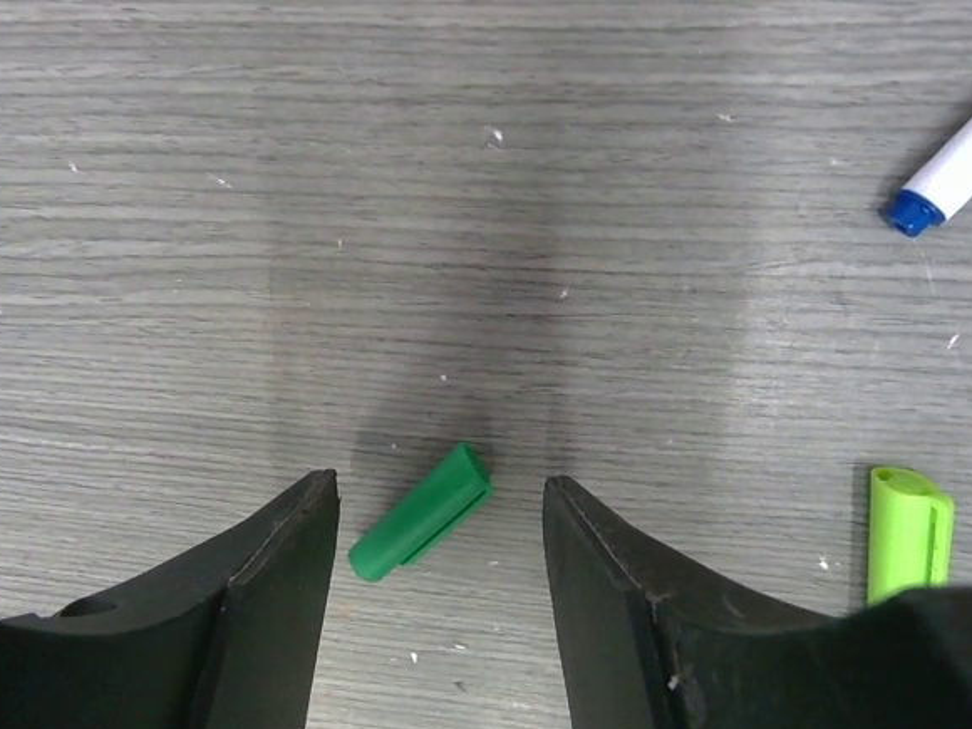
### Before I do anything, I need to know how wide the green cap near x=454, y=490 is. (in cm)
about 1.3 centimeters

### Report the depth value at the green cap near x=454, y=490. (in cm)
about 15.0 centimeters

### How far does the green cap near x=454, y=490 extend at its longest in cm?
about 4.1 centimeters

### What distance separates the green cap near x=454, y=490 from the blue pen cap near x=910, y=213 in cm?
about 10.6 centimeters

### I'd like the distance from the camera to the blue pen cap near x=910, y=213. (in cm)
about 12.3 centimeters

